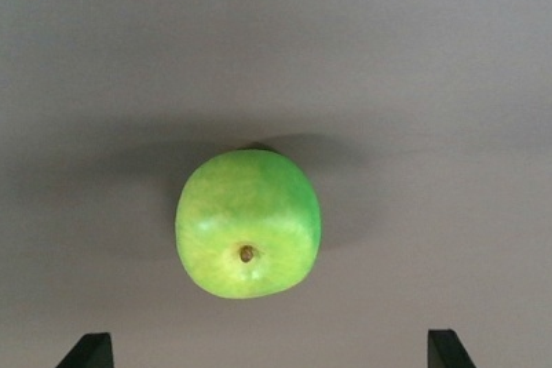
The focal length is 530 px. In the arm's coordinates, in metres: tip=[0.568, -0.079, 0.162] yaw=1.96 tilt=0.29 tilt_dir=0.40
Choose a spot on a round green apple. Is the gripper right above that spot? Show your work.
Round green apple: at (249, 214)
Where the gripper would land: (282, 156)
Offset right in the image ≈ -0.016 m
Offset up in the image ≈ -0.015 m
Image right, in the arm's axes = (cos(yaw), sin(yaw)) = (cos(1.96), sin(1.96)) = (-0.379, 0.925)
Image up, in the arm's axes = (-sin(yaw), cos(yaw)) = (-0.925, -0.379)
Move = offset right · image right + offset up · image up = -0.016 · (-0.379, 0.925) + (-0.015) · (-0.925, -0.379) = (0.020, -0.009) m
Goal = tip + move = (0.568, -0.079) + (0.020, -0.009) = (0.588, -0.088) m
Distance to move = √(0.020² + (-0.009)²) = 0.022 m
Lined up (within 0.02 m)? 0.022 ≥ 0.02, so no
